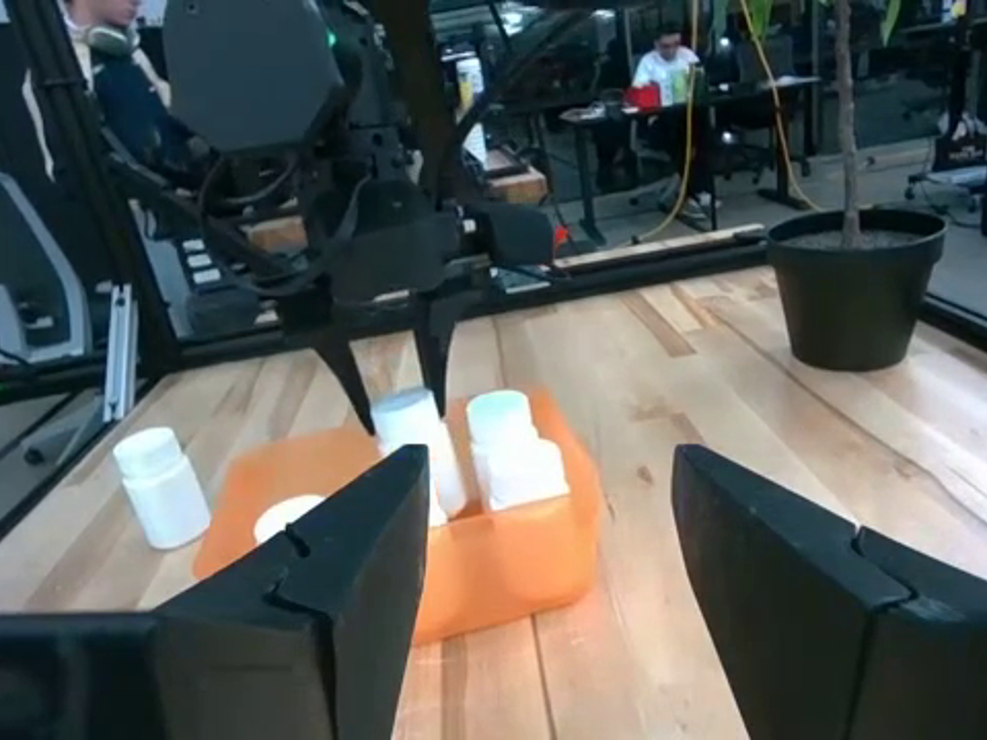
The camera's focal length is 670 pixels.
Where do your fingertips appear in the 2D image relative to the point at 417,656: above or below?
above
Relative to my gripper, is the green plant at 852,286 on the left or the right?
right
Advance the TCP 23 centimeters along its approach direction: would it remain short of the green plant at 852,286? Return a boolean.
true
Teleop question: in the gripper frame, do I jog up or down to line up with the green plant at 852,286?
down
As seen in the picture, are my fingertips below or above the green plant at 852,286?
below
